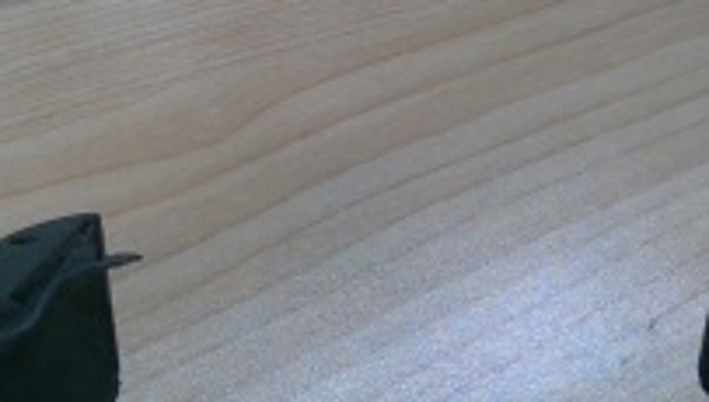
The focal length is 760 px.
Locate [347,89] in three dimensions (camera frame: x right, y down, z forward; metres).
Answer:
(-0.001, -0.023, 0.163)

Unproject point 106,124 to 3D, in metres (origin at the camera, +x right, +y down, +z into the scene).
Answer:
(-0.049, -0.015, 0.154)

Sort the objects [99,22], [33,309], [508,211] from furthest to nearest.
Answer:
[99,22] > [508,211] > [33,309]

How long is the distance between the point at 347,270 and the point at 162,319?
0.033 metres

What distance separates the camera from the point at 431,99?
0.162 m

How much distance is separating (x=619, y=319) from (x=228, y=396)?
0.229 feet

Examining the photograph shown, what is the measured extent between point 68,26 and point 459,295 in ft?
0.341

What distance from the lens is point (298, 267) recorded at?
0.447 ft

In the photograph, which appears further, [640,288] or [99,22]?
[99,22]

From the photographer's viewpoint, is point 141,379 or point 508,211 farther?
point 508,211

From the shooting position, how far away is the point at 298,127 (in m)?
0.156

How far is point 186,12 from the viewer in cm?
17.4

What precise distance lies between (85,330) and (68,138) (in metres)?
0.071

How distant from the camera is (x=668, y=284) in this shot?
13.8 cm

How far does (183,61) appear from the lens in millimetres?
165

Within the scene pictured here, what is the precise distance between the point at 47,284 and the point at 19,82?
3.53 inches

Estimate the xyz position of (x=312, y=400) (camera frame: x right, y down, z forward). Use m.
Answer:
(-0.007, 0.033, 0.122)

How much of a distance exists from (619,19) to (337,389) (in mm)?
113

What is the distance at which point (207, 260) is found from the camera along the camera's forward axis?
136 millimetres

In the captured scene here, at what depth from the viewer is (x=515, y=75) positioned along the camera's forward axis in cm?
16.8

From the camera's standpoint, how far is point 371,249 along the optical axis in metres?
0.139

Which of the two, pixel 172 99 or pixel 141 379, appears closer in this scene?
pixel 141 379

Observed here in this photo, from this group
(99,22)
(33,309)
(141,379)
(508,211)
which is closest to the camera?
(33,309)
